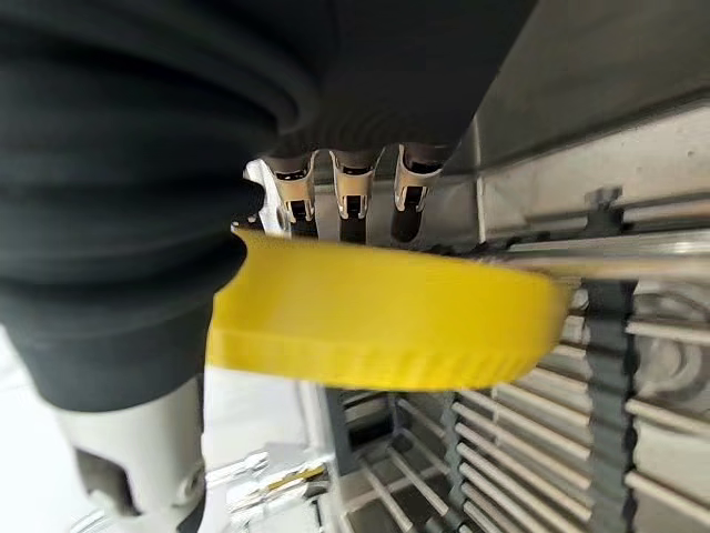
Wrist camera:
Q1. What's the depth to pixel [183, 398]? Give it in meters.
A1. Approximately 0.072 meters

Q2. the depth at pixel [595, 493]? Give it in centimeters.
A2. Approximately 17.6 centimeters

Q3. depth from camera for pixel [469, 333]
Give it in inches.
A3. Approximately 5.3 inches

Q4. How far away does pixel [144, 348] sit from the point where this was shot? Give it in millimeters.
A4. Approximately 62 millimeters

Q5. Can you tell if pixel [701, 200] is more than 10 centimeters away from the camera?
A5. Yes

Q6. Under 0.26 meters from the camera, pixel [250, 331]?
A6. Yes

